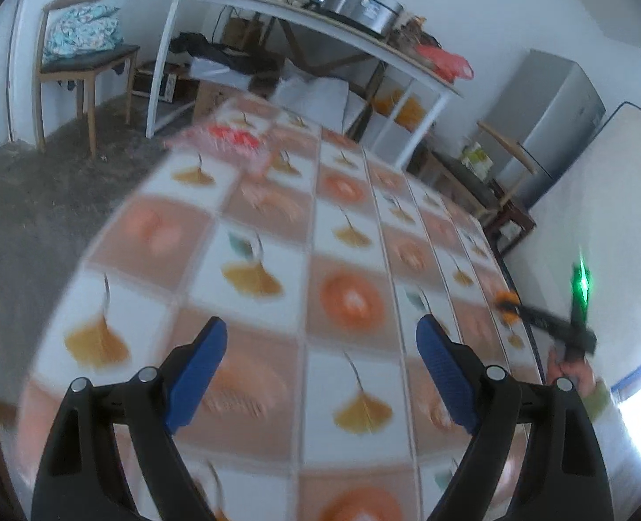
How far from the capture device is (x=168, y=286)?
176mm

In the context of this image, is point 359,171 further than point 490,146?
No

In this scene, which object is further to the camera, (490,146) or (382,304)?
(490,146)

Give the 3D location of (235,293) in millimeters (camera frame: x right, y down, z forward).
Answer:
(-65, 25, 202)

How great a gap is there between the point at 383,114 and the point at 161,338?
1.894 meters

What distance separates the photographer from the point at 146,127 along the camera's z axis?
104.5 cm

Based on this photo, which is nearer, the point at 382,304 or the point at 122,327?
the point at 122,327

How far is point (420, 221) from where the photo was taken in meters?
0.426

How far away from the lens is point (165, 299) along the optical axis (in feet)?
0.554

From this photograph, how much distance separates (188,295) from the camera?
7.09 inches

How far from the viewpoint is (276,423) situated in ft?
0.495

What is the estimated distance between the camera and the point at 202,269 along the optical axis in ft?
0.656

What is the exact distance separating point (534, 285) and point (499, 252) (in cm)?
35.9

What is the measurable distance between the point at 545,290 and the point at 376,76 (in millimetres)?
1733

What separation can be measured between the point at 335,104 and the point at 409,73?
633 mm

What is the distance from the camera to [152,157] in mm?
942

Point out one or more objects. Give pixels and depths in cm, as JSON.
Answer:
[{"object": "red-printed wrapper", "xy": [229, 142], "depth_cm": 29.0}]

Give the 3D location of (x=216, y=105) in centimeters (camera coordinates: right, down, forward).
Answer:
(-47.0, -69.1, 100.9)
